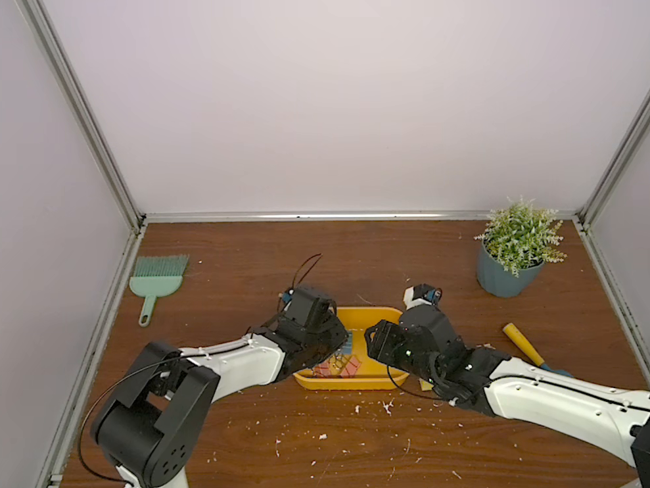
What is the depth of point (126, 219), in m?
1.249
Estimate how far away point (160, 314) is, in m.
1.065
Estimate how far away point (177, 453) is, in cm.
49.4
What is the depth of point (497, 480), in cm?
82.1
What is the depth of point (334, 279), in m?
1.112
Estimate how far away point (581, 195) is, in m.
1.218
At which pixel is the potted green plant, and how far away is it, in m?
(518, 239), 0.957 m
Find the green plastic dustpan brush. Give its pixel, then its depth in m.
(154, 276), 1.122 m
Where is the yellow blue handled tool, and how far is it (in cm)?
(510, 330), 99.9 cm
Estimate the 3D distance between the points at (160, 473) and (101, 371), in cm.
58.2
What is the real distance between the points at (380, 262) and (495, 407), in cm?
58.2
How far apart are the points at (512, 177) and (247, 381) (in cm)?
86.0
